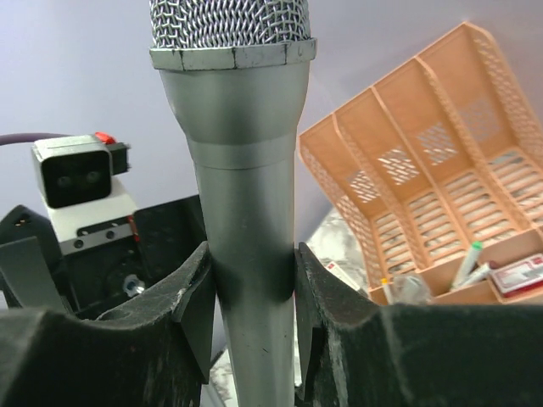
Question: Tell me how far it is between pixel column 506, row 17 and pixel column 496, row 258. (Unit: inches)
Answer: 14 inches

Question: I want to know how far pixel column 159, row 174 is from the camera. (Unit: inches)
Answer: 28 inches

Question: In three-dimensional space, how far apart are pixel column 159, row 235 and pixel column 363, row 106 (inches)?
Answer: 19 inches

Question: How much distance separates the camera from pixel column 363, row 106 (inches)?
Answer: 24 inches

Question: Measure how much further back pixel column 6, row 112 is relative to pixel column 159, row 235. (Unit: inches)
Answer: 12 inches

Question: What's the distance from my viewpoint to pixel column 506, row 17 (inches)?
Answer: 19 inches

